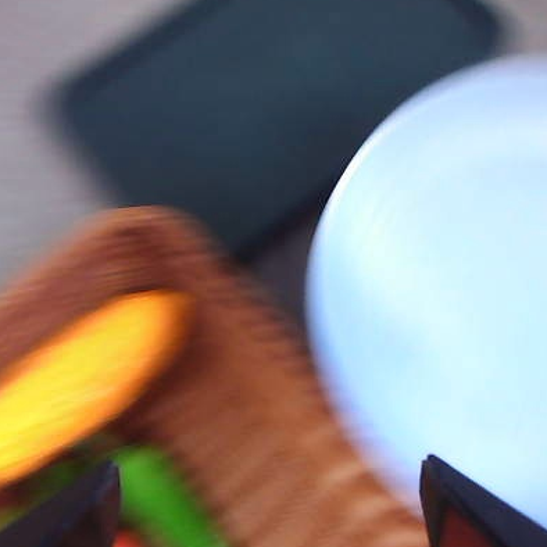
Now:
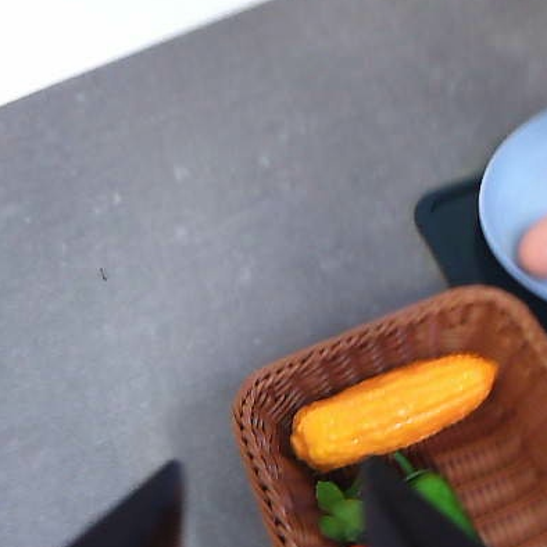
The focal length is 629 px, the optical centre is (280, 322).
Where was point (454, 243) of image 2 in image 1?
[119, 149]
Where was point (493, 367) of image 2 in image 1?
[180, 301]
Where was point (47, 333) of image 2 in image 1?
out of view
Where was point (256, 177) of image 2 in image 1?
out of view
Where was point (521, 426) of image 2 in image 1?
[225, 360]
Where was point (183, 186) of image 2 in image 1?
out of view
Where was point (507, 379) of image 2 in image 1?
[198, 311]
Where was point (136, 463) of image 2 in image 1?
out of view
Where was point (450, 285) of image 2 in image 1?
[124, 203]
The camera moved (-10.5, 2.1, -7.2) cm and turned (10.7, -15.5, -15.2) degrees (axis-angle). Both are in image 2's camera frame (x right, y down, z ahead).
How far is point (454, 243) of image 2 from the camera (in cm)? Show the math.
Match in image 1: (119, 149)
Lens distortion: small
Without the rotation = (119, 149) rotated by (-10.7, 15.5, 15.2) degrees = (326, 260)
Shift in x = 326 − 454 = -128 px
Pixels from centre = 326 − 280 = 46 px
Depth = (focal length × move right − pixels from centre × move ahead) / shift = (629 × (-10.5) − 46 × (-7.2)) / (-128) = (-6604.5 − (-331.2)) / (-128) = -6273.3 / (-128) = 49.0 cm
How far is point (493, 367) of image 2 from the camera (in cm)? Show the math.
Match in image 1: (180, 301)
Lens distortion: small
Without the rotation = (180, 301) rotated by (-10.7, 15.5, 15.2) degrees = (343, 415)
Shift in x = 343 − 493 = -150 px
Pixels from centre = 343 − 280 = 63 px
Depth = (focal length × move right − pixels from centre × move ahead) / shift = (629 × (-10.5) − 63 × (-7.2)) / (-150) = (-6604.5 − (-453.6)) / (-150) = -6150.9 / (-150) = 41.0 cm
